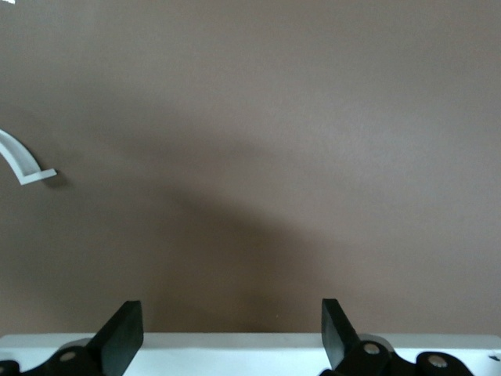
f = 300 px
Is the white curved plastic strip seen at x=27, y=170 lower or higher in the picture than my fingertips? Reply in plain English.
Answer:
The white curved plastic strip seen at x=27, y=170 is higher in the picture.
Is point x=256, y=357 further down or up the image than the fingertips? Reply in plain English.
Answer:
In the image, point x=256, y=357 appears further down.
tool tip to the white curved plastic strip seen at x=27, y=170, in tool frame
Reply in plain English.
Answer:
Relative to the gripper's fingertips, the white curved plastic strip seen at x=27, y=170 is positioned 236 millimeters to the left, 71 millimeters up and 169 millimeters forward.
